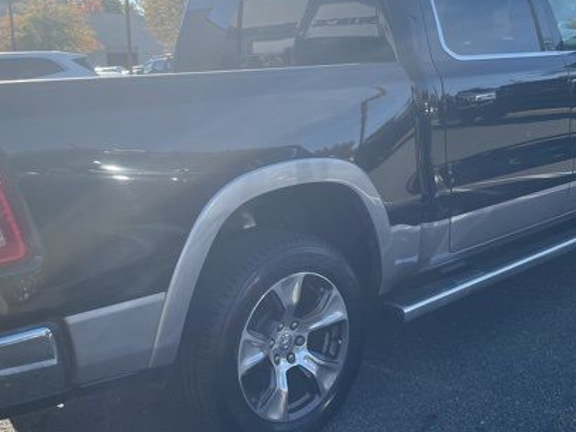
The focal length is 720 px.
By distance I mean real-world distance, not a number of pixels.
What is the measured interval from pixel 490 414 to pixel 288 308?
1.07 meters

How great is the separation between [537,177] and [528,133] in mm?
283

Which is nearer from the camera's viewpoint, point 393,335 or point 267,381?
point 267,381

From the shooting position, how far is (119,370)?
242 centimetres

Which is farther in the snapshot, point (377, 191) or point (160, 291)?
point (377, 191)

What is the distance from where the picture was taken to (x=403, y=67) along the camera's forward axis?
127 inches

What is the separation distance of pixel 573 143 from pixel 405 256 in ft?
4.87

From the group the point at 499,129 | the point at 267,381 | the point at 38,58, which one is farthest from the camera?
the point at 38,58

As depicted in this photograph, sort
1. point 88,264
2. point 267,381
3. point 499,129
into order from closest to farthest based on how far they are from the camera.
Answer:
point 88,264 < point 267,381 < point 499,129

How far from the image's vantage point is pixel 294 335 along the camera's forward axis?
2.95m

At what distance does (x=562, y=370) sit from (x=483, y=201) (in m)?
0.92

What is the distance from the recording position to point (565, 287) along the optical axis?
4.76 m

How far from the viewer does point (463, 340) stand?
4004mm

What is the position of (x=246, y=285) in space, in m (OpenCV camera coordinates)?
(-0.15, 0.26, 2.66)

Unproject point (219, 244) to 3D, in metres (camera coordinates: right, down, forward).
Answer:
(-0.26, 0.11, 2.77)

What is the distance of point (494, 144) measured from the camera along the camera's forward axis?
357 cm

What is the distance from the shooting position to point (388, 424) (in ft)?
10.4

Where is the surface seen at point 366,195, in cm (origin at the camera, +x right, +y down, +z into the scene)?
(33, -9, 304)

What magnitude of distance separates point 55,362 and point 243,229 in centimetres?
96

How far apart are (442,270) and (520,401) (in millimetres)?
711

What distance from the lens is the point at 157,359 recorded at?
8.23 feet

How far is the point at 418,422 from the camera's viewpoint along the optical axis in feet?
10.4

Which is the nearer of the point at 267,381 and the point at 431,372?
the point at 267,381
